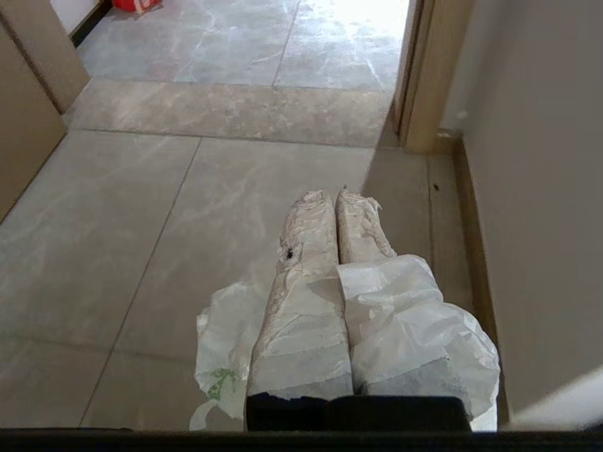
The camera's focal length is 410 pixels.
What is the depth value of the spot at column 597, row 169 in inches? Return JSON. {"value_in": 18.0}
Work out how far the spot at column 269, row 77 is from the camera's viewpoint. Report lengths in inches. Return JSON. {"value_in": 50.4}
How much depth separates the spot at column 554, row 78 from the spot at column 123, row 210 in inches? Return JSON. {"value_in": 15.9}
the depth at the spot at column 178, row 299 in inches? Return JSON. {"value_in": 32.5}
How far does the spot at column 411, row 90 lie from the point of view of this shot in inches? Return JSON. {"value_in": 37.4}
